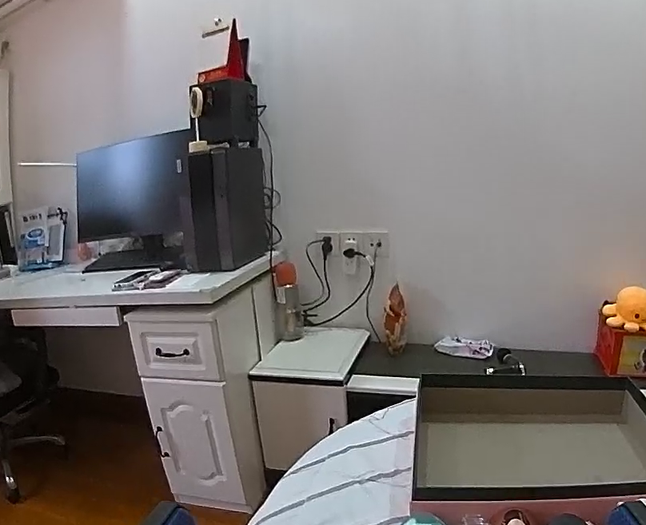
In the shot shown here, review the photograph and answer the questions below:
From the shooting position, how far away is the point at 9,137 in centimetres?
208.2

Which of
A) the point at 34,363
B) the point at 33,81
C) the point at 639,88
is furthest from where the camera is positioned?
the point at 33,81

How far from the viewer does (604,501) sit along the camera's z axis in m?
0.340

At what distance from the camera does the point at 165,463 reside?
1.445 m

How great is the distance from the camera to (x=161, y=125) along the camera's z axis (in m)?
1.823

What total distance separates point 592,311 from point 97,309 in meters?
1.605

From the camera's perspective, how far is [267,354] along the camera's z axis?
1.588 metres

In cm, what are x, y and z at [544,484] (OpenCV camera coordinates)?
(22.4, 22.2, 42.7)

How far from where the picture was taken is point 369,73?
157.5 cm

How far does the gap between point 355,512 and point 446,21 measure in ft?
5.022

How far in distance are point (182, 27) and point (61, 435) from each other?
5.818ft

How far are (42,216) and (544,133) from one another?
6.934 feet

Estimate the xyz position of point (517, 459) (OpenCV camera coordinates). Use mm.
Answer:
(211, 211, 476)

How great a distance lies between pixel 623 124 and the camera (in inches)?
53.75

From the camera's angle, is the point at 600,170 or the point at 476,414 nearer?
the point at 476,414

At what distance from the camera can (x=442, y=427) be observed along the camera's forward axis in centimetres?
56.1

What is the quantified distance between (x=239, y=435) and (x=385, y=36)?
4.460ft

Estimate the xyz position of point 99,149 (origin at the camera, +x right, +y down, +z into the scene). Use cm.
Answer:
(-86.7, -46.6, 174.6)

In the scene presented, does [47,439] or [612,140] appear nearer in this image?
[612,140]

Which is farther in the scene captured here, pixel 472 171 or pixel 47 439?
pixel 47 439

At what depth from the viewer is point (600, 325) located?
144.1cm

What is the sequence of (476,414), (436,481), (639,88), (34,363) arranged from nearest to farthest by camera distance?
1. (436,481)
2. (476,414)
3. (639,88)
4. (34,363)

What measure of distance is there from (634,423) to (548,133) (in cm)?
119.2
